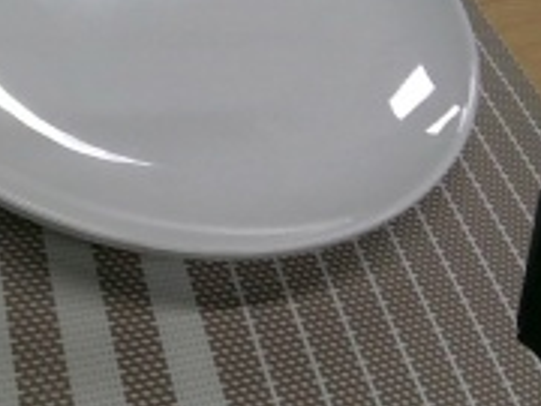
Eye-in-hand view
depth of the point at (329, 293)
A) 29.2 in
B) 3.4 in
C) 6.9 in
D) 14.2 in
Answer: C)
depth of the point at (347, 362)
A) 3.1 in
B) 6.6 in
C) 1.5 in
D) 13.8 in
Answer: B)
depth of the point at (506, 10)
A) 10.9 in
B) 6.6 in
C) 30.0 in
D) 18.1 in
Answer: A)
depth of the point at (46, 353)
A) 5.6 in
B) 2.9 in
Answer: A)
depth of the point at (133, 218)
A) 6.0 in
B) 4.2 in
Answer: A)
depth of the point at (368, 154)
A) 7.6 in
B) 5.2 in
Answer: A)
